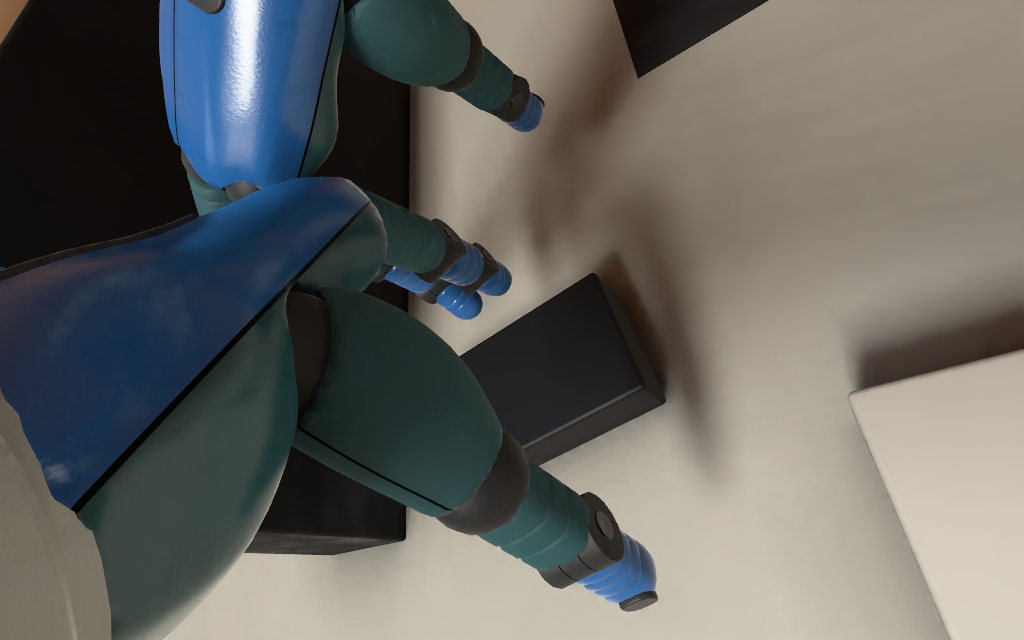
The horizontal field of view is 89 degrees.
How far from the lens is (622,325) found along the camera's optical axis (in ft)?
0.721

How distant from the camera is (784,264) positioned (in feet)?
0.685

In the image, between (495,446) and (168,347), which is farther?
(495,446)

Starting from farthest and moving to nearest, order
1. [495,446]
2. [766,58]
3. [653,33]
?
[653,33]
[766,58]
[495,446]

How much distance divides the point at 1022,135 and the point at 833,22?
0.314 ft

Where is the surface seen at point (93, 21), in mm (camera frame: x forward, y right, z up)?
(226, -181, 129)

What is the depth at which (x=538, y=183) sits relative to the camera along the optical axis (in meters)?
0.309

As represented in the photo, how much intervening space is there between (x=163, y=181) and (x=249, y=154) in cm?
13.0

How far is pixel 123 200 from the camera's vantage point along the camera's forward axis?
210mm

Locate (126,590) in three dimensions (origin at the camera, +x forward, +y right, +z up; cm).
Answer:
(5.2, -3.9, -2.7)

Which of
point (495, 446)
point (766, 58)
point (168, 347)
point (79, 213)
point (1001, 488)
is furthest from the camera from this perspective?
point (766, 58)

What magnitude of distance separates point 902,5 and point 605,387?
0.204m

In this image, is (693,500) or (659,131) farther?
(659,131)

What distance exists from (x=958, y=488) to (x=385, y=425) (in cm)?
14.1

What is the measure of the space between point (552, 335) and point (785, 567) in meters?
0.119

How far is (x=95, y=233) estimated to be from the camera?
197 mm

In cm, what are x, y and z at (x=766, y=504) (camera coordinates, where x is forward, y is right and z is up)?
(18.2, 8.9, -6.5)

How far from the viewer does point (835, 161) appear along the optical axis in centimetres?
21.2

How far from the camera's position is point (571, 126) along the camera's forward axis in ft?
1.017

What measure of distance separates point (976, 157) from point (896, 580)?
0.146 m

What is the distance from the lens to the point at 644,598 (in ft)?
0.424

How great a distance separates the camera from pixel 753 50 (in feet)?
0.835

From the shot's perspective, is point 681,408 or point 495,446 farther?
point 681,408
